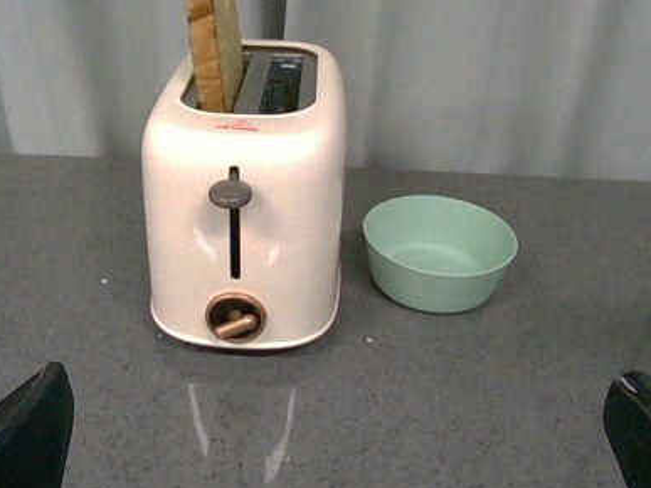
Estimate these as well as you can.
The spot at (285, 152) sits deeper in the scene than the spot at (21, 440), by 0.300 meters.
For the spot at (281, 64) versus the spot at (175, 110), closer to the camera is the spot at (175, 110).
The distance from the camera to the spot at (103, 344) comes out to 0.461 meters.
Judging by eye, the spot at (189, 317) is 0.430 meters from the camera.
The depth at the spot at (93, 212) is 0.622 meters.
distance from the spot at (21, 440) to the spot at (93, 212) is roughly 0.574 meters
A straight line from the spot at (103, 344) to the spot at (175, 110) would be 0.174 meters long.
